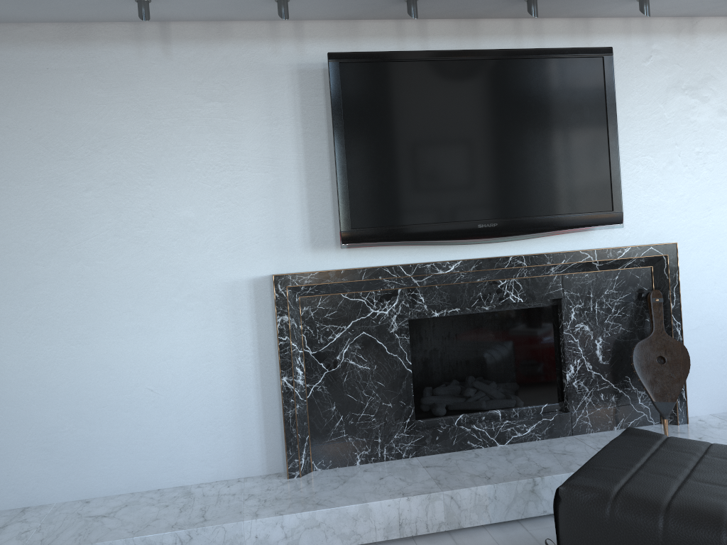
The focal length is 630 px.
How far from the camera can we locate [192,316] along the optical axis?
7.75ft

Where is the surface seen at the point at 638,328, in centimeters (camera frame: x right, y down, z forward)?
(116, 34, 266)

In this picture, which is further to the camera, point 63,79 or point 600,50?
point 600,50

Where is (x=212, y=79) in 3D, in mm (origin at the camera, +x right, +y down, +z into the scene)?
(-569, -634, 2372)

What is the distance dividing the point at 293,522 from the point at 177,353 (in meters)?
0.75

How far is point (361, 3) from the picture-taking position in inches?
90.7

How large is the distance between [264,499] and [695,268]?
2.03m

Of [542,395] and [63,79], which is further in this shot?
[542,395]

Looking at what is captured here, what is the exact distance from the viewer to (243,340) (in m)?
2.40

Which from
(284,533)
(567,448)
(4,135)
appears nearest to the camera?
(284,533)

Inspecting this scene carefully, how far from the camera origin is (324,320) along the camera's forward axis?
95.2 inches

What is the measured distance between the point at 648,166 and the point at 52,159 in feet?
7.82

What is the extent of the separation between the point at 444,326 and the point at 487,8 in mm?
1262

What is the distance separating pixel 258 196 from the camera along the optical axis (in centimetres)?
240

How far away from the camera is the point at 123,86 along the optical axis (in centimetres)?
232

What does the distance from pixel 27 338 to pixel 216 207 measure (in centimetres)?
82

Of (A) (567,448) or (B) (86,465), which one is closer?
(B) (86,465)

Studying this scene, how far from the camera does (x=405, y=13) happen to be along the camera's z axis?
2432 mm

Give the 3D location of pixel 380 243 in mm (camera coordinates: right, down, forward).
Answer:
(63, -16, 2368)

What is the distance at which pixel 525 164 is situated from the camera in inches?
97.3

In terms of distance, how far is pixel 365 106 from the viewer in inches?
92.9

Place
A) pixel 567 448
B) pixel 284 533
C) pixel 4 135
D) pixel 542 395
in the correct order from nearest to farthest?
1. pixel 284 533
2. pixel 4 135
3. pixel 567 448
4. pixel 542 395

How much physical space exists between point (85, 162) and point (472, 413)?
178 centimetres
